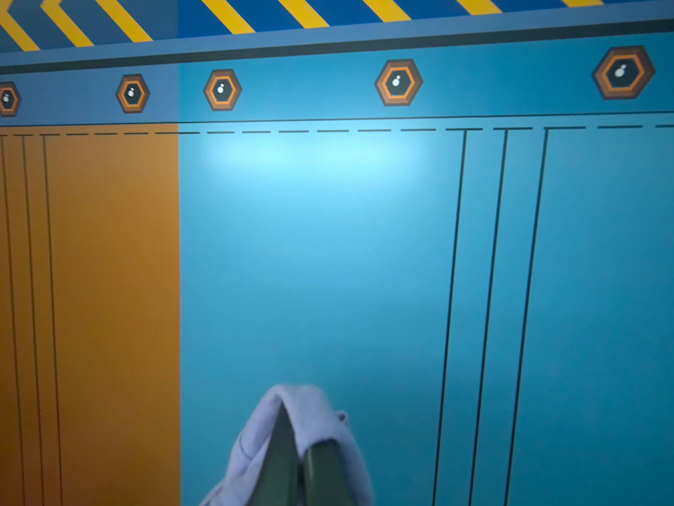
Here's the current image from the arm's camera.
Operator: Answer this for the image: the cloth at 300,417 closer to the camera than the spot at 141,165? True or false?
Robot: True
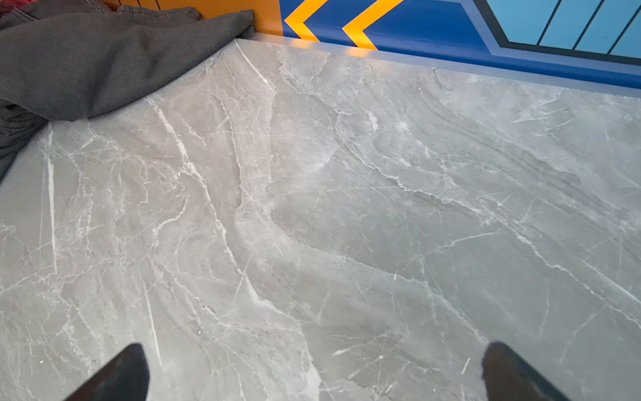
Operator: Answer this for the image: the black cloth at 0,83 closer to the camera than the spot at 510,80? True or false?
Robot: True
